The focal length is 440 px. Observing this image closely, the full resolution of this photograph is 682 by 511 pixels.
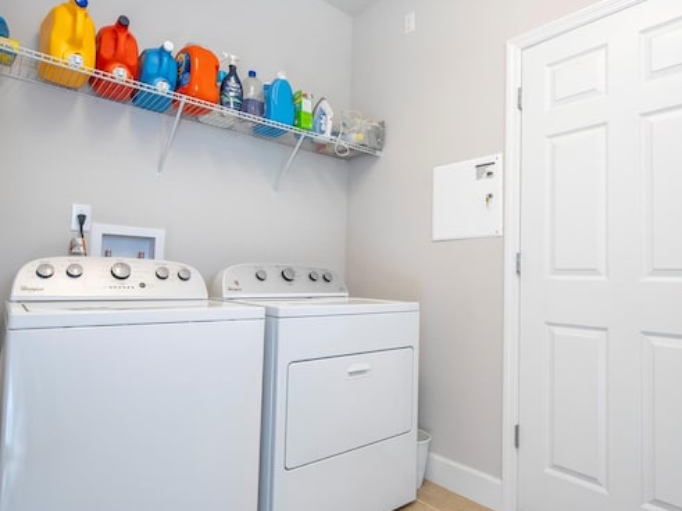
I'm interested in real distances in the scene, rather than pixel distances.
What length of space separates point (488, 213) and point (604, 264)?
547 mm

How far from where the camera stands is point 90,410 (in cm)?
119

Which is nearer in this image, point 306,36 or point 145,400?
point 145,400

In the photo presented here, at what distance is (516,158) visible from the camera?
1924mm

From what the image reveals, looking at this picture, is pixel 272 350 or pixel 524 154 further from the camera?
pixel 524 154

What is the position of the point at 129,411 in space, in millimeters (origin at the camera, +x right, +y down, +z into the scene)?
(-577, 429, 1239)

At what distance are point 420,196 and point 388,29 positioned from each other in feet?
3.45

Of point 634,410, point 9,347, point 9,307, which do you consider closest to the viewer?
point 9,347

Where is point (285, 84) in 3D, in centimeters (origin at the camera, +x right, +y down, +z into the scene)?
(-27, -84, 219)

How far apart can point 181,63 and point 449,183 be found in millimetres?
1342

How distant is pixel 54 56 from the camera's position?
5.34 ft

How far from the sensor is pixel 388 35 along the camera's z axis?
8.53 ft

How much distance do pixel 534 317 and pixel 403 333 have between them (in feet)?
1.81

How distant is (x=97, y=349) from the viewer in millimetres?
1199

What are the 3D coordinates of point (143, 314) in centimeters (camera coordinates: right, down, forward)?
(-56, 17, 128)

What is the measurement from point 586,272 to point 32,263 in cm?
198

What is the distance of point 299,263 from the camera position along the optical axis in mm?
2549

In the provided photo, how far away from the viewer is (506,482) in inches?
73.3

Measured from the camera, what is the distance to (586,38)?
171 centimetres

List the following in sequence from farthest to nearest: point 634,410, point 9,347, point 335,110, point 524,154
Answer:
point 335,110, point 524,154, point 634,410, point 9,347

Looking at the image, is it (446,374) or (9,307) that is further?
(446,374)

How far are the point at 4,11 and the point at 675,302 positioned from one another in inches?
104

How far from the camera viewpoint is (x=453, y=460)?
2092 millimetres
